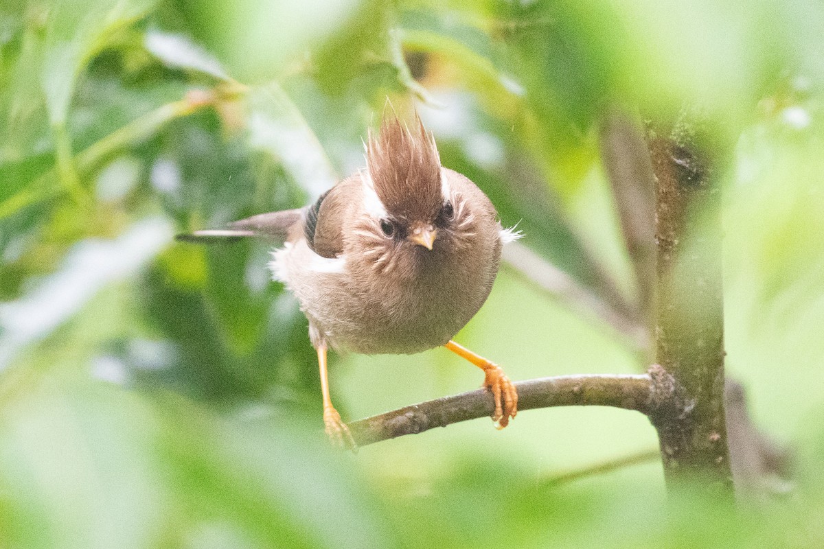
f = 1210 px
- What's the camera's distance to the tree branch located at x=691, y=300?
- 33.5 cm
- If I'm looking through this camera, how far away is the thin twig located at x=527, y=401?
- 35.0 cm
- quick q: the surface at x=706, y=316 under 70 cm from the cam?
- Yes
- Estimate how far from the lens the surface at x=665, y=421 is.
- 35.4 cm
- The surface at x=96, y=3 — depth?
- 27.4 cm
